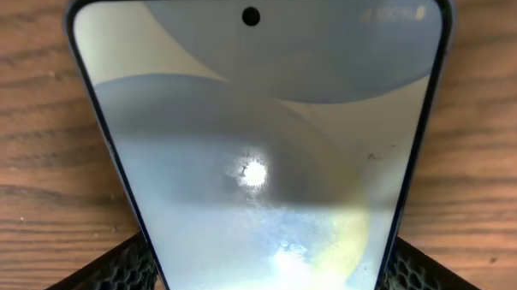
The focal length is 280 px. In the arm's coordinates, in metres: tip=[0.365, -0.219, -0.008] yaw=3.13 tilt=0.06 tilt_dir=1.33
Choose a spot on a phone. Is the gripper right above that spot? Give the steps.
Phone: at (263, 92)
Where the gripper would land: (271, 247)
Offset right in the image ~ -0.002 m
Offset up in the image ~ 0.057 m
Image right, in the arm's axes = (cos(yaw), sin(yaw)) = (cos(3.13), sin(3.13)) = (-1.000, 0.012)
Image up, in the arm's axes = (-sin(yaw), cos(yaw)) = (-0.012, -1.000)
Move = offset right * image right + offset up * image up = -0.002 * (-1.000, 0.012) + 0.057 * (-0.012, -1.000) = (0.001, -0.057) m
Goal = tip + move = (0.365, -0.219) + (0.001, -0.057) = (0.366, -0.276) m
Length of the move = sqrt(0.001**2 + (-0.057)**2) = 0.057 m
Lined up (within 0.02 m)? 0.057 >= 0.02, so no
